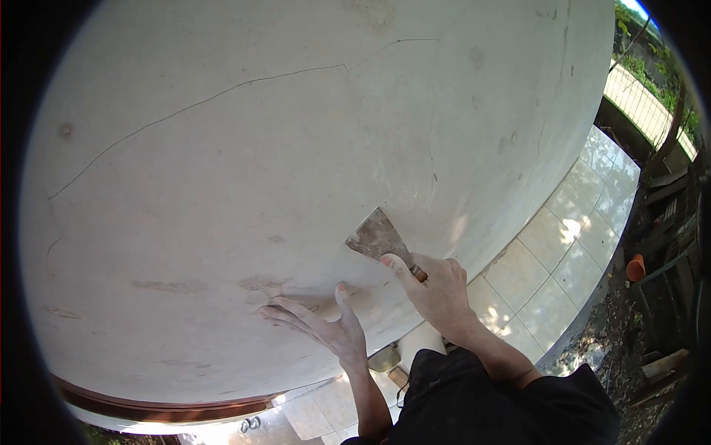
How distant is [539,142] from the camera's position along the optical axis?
0.43 metres

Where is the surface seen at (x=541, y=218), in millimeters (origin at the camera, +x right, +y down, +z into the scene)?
(1351, -72, 1399)

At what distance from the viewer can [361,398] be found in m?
0.32

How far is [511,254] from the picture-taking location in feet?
4.59

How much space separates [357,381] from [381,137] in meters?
0.35

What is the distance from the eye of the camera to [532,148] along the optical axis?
42.4cm

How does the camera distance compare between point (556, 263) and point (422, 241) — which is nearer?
point (422, 241)

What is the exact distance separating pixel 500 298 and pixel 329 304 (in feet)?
4.63

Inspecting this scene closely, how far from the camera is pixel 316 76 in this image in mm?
113

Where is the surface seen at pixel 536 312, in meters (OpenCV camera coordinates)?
(1.128, 0.565, 1.136)

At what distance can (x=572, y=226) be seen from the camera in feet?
4.15

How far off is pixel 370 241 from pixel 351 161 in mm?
105

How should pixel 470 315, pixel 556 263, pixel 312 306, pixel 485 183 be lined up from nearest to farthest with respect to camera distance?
pixel 470 315 → pixel 312 306 → pixel 485 183 → pixel 556 263

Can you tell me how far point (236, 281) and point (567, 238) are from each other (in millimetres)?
2009

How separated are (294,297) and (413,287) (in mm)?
154

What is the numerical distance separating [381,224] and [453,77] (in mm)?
171

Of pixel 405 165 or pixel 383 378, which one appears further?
pixel 383 378

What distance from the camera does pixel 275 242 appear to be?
0.19 m

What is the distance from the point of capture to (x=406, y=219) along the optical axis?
30.5cm

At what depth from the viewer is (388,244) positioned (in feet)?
0.85

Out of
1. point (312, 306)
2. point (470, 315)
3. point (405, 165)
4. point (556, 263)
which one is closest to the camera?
point (405, 165)

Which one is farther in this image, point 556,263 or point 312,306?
point 556,263

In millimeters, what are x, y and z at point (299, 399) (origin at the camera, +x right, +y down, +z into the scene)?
(-560, 1413, 1426)
